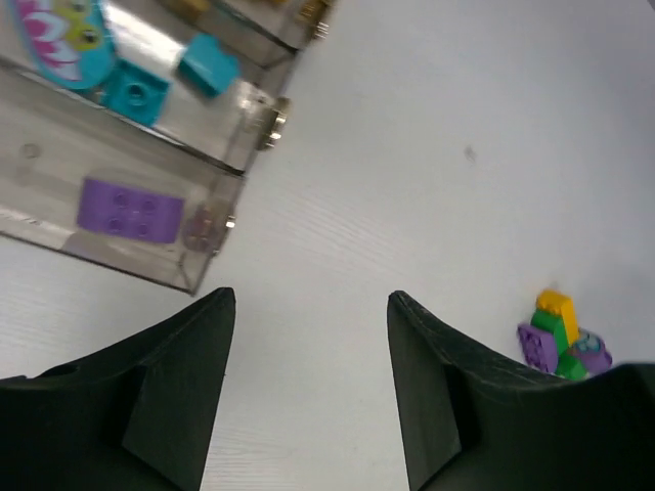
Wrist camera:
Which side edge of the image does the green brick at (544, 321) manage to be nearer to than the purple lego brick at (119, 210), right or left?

right

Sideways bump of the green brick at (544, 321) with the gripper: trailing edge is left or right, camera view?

left

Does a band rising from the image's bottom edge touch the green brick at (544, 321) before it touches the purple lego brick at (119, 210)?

yes

